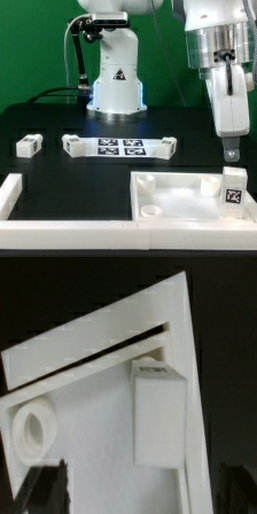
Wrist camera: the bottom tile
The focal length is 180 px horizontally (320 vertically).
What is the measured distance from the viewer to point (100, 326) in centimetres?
16.7

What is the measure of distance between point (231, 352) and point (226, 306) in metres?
0.028

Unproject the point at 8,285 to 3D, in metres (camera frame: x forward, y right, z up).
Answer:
(0.186, -0.125, 0.057)

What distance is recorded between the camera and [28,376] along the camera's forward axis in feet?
0.553

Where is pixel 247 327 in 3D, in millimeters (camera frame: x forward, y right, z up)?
(193, 124, 33)

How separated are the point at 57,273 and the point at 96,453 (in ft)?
0.375

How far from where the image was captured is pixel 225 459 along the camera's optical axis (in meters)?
0.204

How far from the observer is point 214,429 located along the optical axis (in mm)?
201

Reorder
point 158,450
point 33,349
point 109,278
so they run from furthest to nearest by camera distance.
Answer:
point 109,278
point 33,349
point 158,450

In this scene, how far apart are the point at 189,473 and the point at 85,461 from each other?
4.34 inches

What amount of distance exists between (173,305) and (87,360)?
0.284ft

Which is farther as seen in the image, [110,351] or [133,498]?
[133,498]

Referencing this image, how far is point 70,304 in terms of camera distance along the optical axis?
7.43 inches

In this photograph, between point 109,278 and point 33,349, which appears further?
point 109,278

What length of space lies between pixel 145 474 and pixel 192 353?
9.0 centimetres

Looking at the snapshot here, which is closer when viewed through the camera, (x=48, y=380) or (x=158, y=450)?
(x=158, y=450)

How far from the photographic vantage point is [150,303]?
0.166m

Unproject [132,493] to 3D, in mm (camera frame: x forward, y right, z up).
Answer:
(205, 2, -70)

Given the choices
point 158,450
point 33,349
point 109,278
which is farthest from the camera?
point 109,278

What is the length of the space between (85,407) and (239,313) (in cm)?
17.3

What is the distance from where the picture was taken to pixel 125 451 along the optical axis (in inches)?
7.91

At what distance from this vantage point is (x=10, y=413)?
0.176m

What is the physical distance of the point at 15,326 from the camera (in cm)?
18.9
